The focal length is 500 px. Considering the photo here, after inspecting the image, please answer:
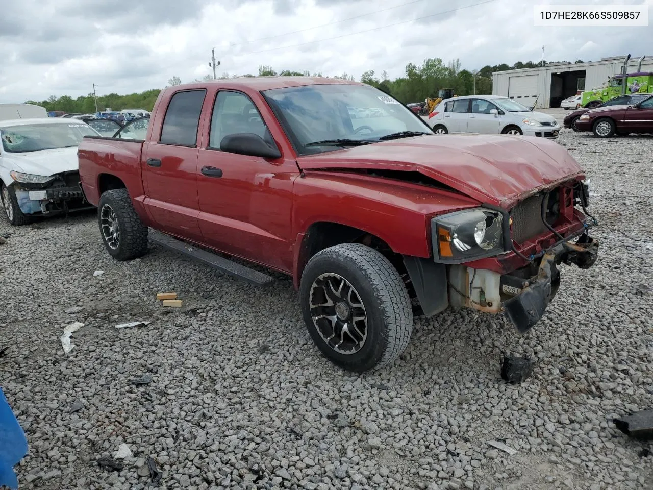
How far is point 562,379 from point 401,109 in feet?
8.57

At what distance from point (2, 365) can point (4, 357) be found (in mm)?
118

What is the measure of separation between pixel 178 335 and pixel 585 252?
3.02 meters

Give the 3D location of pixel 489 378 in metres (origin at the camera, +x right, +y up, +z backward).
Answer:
(1.03, -0.84, -3.14)

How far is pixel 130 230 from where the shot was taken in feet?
17.4

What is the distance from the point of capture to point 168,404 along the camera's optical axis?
9.93 feet

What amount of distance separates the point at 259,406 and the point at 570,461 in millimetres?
1686

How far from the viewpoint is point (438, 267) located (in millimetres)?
2932

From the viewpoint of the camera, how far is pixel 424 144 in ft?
11.1

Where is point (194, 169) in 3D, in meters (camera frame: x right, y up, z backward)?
(-1.10, 0.63, -4.16)

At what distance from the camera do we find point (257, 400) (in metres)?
3.03

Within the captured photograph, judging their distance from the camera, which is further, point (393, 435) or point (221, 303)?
point (221, 303)

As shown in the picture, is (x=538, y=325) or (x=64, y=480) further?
(x=538, y=325)

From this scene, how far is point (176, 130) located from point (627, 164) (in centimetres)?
986

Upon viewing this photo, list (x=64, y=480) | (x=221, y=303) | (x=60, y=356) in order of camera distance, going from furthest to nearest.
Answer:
1. (x=221, y=303)
2. (x=60, y=356)
3. (x=64, y=480)

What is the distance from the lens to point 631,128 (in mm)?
15367

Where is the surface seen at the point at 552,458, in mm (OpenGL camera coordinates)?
(1116, -1055, -2461)

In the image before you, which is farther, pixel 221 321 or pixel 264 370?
pixel 221 321

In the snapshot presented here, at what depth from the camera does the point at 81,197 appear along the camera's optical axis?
7.67 m

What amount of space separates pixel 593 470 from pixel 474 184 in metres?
1.52

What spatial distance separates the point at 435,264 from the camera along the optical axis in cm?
291

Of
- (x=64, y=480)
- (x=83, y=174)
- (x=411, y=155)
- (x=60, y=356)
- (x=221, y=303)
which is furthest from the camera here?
(x=83, y=174)

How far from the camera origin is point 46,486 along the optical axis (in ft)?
7.98
